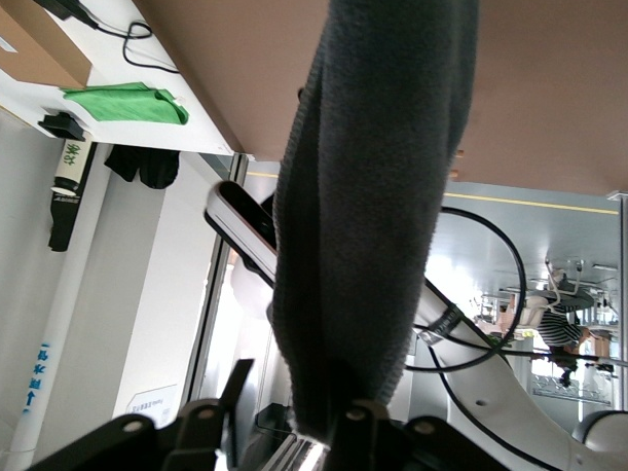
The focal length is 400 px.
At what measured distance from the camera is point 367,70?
0.138 meters

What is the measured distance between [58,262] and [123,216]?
468 millimetres

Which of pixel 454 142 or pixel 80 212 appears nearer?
pixel 454 142

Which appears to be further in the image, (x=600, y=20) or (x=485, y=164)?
(x=485, y=164)

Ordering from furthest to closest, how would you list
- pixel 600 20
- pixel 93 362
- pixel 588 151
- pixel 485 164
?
pixel 93 362
pixel 485 164
pixel 588 151
pixel 600 20

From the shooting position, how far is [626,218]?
1113mm

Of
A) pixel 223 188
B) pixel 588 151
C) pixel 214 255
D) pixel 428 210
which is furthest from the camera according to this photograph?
pixel 214 255

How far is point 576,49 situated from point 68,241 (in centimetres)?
257.5

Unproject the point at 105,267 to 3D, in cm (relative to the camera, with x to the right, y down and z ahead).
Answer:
(-126.6, 19.6, 241.5)

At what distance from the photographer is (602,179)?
1042mm

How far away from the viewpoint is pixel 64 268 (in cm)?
231.2

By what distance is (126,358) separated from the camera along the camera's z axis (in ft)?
7.547

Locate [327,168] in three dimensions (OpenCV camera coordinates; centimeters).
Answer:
(0.5, -2.5, 14.6)

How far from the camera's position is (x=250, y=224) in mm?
306

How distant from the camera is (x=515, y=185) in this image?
3.814 feet

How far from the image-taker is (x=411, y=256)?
0.144 metres

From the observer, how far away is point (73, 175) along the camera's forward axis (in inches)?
49.11

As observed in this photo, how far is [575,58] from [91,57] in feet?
3.115

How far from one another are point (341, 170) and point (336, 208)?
0.014 m

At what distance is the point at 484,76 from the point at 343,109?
713 millimetres

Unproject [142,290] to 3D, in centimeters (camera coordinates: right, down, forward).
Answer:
(-102.3, 32.8, 237.4)

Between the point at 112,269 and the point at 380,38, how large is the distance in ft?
8.548

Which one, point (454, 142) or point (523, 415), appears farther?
point (523, 415)
